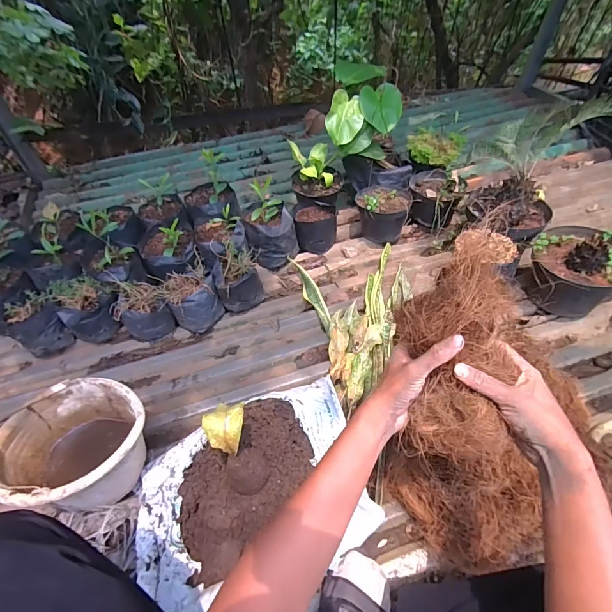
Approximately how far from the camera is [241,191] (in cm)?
137.4

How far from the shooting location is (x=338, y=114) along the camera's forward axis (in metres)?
1.049

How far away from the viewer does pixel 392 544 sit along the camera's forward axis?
25.64 inches

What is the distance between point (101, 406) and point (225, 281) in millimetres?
413

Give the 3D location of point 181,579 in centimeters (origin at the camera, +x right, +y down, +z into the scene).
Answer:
(-19.6, 42.9, 57.3)

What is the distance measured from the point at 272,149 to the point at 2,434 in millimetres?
1350

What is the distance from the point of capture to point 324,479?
1.206 ft

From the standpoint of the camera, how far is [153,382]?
2.929 ft

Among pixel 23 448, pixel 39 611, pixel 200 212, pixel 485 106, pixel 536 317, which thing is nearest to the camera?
pixel 39 611

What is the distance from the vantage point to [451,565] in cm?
58.4

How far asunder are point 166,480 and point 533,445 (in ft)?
1.962

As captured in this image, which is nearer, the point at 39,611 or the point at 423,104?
the point at 39,611

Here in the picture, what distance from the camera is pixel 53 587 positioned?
0.313 meters

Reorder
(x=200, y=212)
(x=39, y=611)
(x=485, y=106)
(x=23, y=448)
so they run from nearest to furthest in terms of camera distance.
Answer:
(x=39, y=611), (x=23, y=448), (x=200, y=212), (x=485, y=106)

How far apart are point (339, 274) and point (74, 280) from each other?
715 mm

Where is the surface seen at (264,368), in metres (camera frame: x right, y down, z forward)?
(-0.101, 0.152, 0.892)

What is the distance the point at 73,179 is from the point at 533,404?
1739 mm

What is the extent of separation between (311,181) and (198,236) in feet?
1.291

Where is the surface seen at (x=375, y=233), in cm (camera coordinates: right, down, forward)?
(21.8, -22.6, 113.6)

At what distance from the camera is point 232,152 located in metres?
1.580

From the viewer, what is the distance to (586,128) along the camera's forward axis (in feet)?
4.739

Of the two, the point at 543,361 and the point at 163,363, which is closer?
the point at 543,361

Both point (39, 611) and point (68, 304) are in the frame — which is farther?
point (68, 304)
